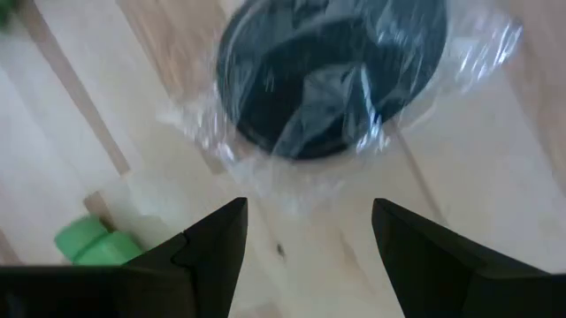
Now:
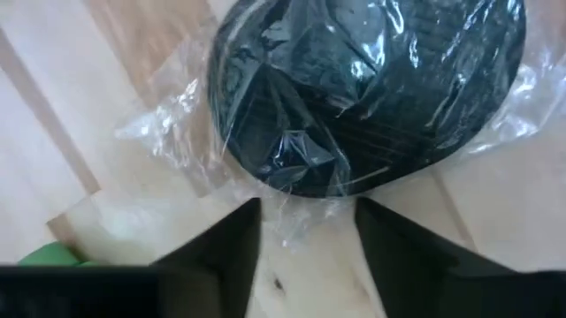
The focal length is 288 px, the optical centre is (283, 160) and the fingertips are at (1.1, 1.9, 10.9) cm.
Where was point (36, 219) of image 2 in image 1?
[75, 196]
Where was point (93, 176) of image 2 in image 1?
[124, 159]
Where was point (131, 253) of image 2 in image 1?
[153, 225]
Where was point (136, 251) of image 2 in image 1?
[157, 223]
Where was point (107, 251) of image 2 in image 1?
[133, 222]
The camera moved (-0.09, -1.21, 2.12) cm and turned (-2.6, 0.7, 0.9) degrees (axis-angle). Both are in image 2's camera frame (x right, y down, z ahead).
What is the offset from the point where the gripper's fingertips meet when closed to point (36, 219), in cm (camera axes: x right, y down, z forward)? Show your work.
In image 1: (75, 196)
Lens distortion: small
With the camera's turn undone = (75, 196) rotated by (2.6, -0.7, -0.9) degrees = (71, 186)
Shift in x = 71 - 36 = 35 px
Pixels from centre = 71 - 283 = -212 px
Depth = (focal length * move right - pixels from centre * move ahead) / shift = (288 * (-0.09) - (-212) * 2.12) / 35 = (-25.92 - (-449.44)) / 35 = 423.52 / 35 = 12.1 cm
Right of the camera = (x - centre x) * depth / focal length = (36 - 283) * 12.1 / 288 = -10.4 cm
Down from the camera = (y - centre y) * depth / focal length = (219 - 160) * 12.1 / 288 = 2.5 cm
Offset = (right, down, depth) - fingertips = (-10.4, 2.5, 12.1) - (1.1, 1.9, 10.9) = (-11.5, 0.6, 1.2) cm
Between the fingers? no
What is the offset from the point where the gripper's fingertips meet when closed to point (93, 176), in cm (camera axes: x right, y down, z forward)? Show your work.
In image 1: (124, 159)
Lens distortion: small
With the camera's turn undone = (124, 159) rotated by (2.6, -0.7, -0.9) degrees = (119, 148)
Shift in y = 148 - 176 = -28 px
Pixels from centre = 148 - 160 = -12 px
Depth = (focal length * move down - pixels from centre * move ahead) / shift = (288 * (-1.21) - (-12) * 2.12) / (-28) = (-348.48 - (-25.44)) / (-28) = -323.04 / (-28) = 11.5 cm
Right of the camera = (x - centre x) * depth / focal length = (93 - 283) * 11.5 / 288 = -7.6 cm
Down from the camera = (y - centre y) * depth / focal length = (176 - 160) * 11.5 / 288 = 0.6 cm
Offset = (right, down, depth) - fingertips = (-7.6, 0.6, 11.5) - (1.1, 1.9, 10.9) = (-8.7, -1.3, 0.6) cm
Between the fingers? no
